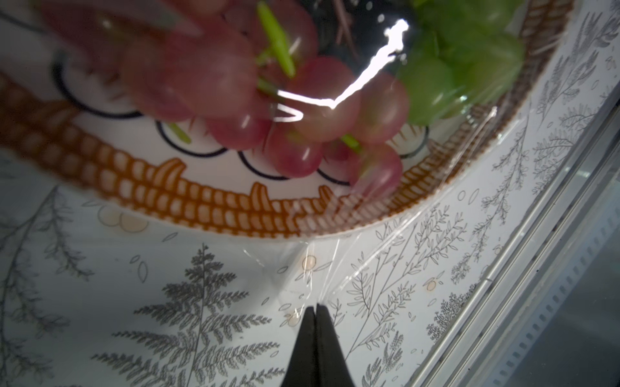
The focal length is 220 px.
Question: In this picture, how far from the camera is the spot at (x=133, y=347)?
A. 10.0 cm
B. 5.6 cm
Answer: A. 10.0 cm

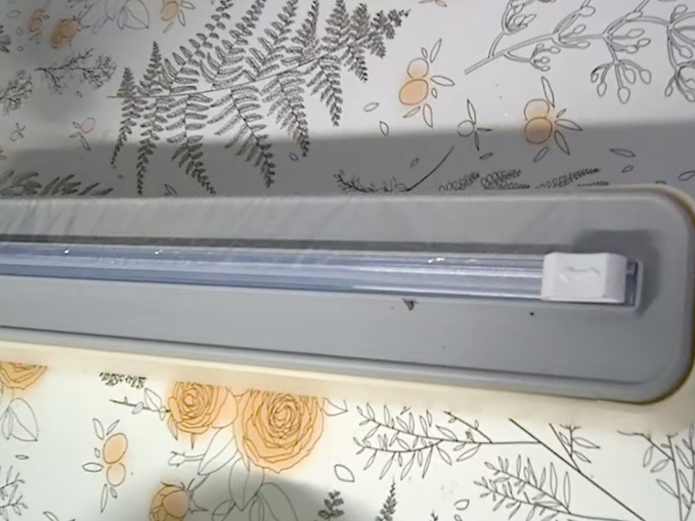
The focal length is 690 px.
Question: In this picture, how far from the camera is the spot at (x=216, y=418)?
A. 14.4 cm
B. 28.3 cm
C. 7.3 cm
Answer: B. 28.3 cm

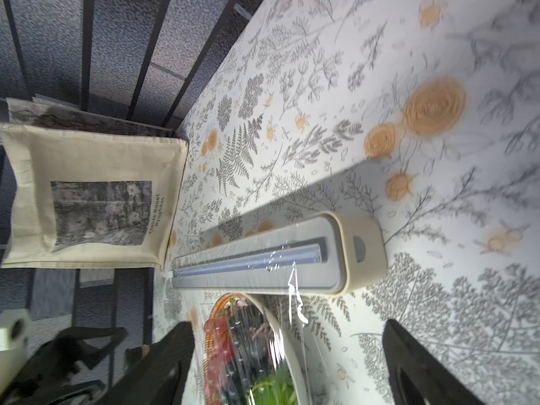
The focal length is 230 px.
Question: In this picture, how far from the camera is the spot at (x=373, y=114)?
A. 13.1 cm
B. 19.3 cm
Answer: B. 19.3 cm

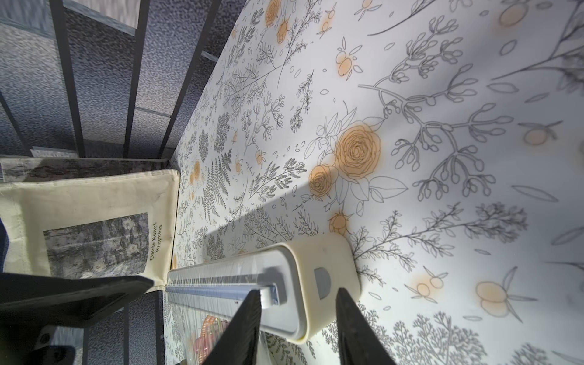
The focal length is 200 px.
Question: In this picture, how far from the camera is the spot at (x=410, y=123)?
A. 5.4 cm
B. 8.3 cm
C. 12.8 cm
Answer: C. 12.8 cm

